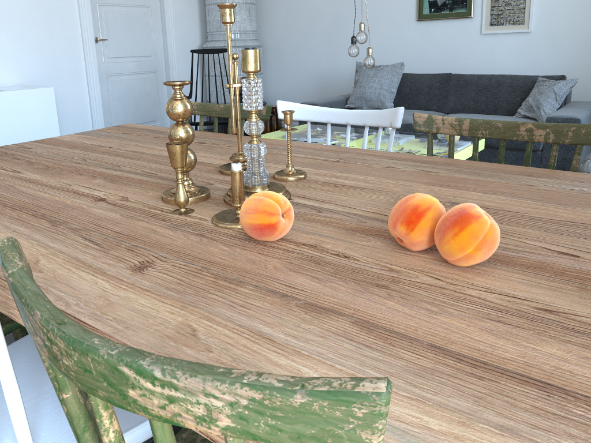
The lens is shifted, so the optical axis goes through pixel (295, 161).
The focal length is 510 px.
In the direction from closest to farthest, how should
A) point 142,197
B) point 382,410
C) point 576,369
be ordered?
point 382,410
point 576,369
point 142,197

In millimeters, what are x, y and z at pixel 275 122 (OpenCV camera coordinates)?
(-253, -474, 6274)

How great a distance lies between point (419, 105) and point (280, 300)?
4.42 metres

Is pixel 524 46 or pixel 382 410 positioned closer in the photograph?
pixel 382 410

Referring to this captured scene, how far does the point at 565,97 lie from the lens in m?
4.20

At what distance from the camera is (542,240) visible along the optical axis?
2.62 feet

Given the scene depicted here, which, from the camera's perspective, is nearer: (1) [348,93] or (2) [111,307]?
(2) [111,307]

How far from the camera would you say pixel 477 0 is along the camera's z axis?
4.76 m

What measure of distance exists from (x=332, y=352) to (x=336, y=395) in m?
0.23

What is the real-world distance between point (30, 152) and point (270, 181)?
35.4 inches

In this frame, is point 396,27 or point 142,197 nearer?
point 142,197

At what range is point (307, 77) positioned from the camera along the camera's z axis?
608 centimetres

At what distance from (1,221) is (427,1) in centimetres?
480

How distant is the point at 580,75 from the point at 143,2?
4434mm

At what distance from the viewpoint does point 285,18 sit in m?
6.10

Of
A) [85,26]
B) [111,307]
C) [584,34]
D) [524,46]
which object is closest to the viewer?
[111,307]

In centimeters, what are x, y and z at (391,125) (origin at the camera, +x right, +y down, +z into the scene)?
(28, -10, 147)

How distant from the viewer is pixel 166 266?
735mm

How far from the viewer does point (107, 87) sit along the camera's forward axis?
5.37 metres

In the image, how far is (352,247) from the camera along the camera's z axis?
0.79 m

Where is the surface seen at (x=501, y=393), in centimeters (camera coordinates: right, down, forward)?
(18, 21, 45)

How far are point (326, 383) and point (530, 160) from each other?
1.16m

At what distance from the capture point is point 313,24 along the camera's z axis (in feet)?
19.3
